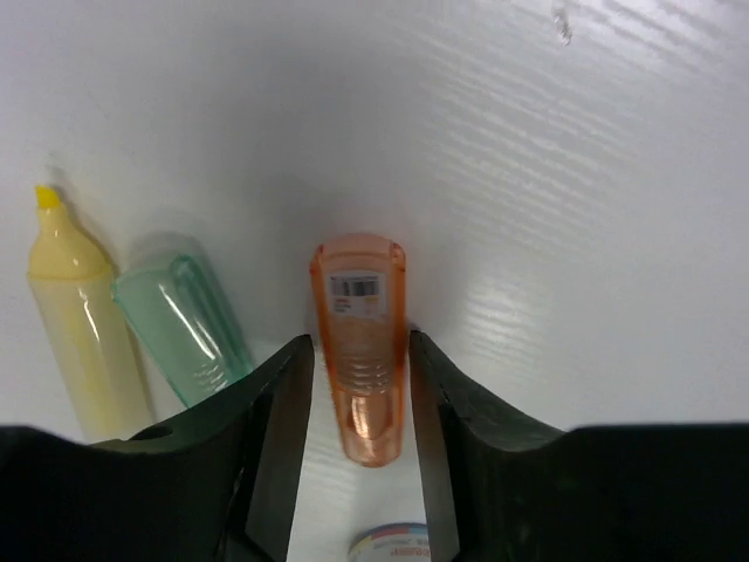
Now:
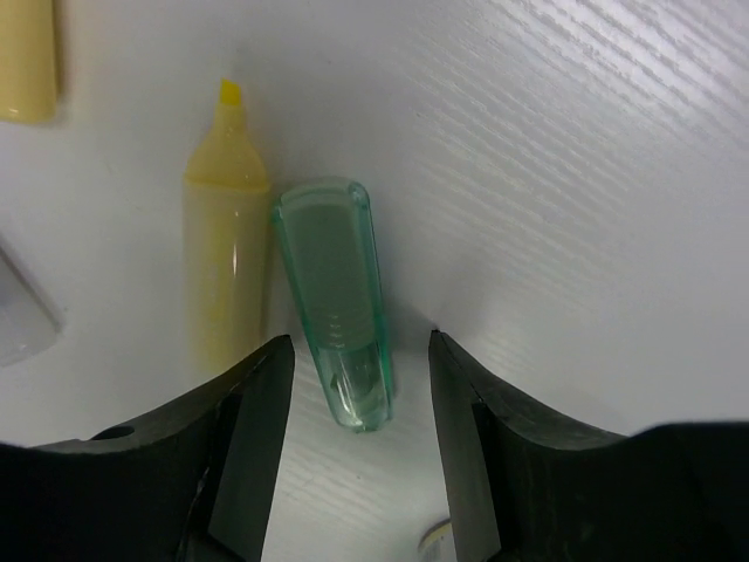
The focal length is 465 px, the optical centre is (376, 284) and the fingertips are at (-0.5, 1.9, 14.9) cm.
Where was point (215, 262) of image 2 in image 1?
[81, 344]
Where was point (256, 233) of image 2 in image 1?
[111, 313]
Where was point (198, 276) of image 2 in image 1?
[70, 357]
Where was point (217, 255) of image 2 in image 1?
[80, 338]
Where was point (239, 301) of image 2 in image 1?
[112, 373]
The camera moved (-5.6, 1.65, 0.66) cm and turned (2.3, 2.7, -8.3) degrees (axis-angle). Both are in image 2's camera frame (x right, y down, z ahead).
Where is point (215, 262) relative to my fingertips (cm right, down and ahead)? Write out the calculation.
Match in image 1: (81, 344)
Lens distortion: small
Without the rotation = (81, 344) rotated by (-2.3, -2.7, 8.3) degrees = (41, 319)
Parallax in x = 41 − 215 = -174 px
Pixels from centre = 41 − 376 = -335 px
Depth = (focal length × move right − pixels from centre × move ahead) / parallax = (465 × (-5.6) − (-335) × 0.66) / (-174) = (-2604 − (-221.1)) / (-174) = -2382.9 / (-174) = 13.7 cm
Right of the camera = (x − centre x) × depth / focal length = (215 − 376) × 13.7 / 465 = -4.7 cm
Down from the camera = (y − centre y) × depth / focal length = (262 − 284) × 13.7 / 465 = -0.6 cm
Offset = (right, down, depth) − fingertips = (-4.7, -0.6, 13.7) − (-0.5, 1.9, 14.9) = (-4.2, -2.5, -1.2) cm
Between the fingers? no
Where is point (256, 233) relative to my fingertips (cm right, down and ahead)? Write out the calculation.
Match in image 1: (111, 313)
Lens distortion: small
Without the rotation = (111, 313) rotated by (-2.3, -2.7, 8.3) degrees = (78, 291)
Parallax in x = 78 − 256 = -178 px
Pixels from centre = 78 − 376 = -298 px
Depth = (focal length × move right − pixels from centre × move ahead) / parallax = (465 × (-5.6) − (-298) × 0.66) / (-178) = (-2604 − (-196.68)) / (-178) = -2407.32 / (-178) = 13.5 cm
Right of the camera = (x − centre x) × depth / focal length = (256 − 376) × 13.5 / 465 = -3.5 cm
Down from the camera = (y − centre y) × depth / focal length = (233 − 284) × 13.5 / 465 = -1.5 cm
Offset = (right, down, depth) − fingertips = (-3.5, -1.5, 13.5) − (-0.5, 1.9, 14.9) = (-3.0, -3.4, -1.4) cm
Between the fingers? no
